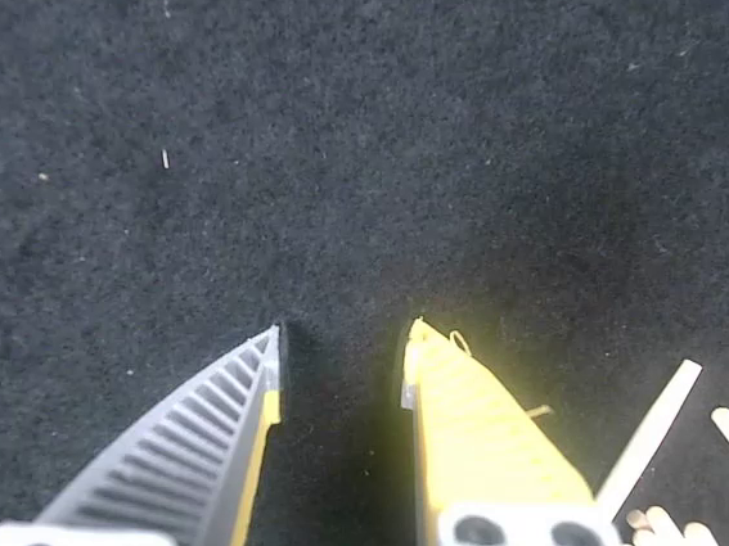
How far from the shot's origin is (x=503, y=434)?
93 mm

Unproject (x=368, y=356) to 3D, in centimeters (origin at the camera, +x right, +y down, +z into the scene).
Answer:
(0.1, 1.8, 12.8)

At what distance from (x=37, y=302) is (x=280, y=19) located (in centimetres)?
7.3

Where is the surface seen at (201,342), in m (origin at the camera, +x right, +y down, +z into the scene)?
(-0.034, 0.014, 0.122)

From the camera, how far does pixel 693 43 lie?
0.422ft

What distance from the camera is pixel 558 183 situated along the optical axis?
0.421 ft

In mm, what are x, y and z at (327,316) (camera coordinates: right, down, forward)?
(-8, 9, 125)

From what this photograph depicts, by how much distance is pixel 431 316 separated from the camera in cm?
12.9

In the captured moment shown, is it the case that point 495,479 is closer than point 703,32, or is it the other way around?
point 495,479

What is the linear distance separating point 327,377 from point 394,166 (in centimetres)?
4.7

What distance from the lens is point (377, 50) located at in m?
0.117

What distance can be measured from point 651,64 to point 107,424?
0.455 ft

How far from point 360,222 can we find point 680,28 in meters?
0.081

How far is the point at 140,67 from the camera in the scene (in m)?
0.110

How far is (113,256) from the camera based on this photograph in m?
0.116

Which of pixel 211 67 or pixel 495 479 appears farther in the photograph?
pixel 211 67

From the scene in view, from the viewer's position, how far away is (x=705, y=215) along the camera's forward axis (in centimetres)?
13.6

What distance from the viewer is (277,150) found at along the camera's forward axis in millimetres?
117

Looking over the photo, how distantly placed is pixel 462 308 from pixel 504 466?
1.92 inches

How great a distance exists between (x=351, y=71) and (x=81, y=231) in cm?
6.2
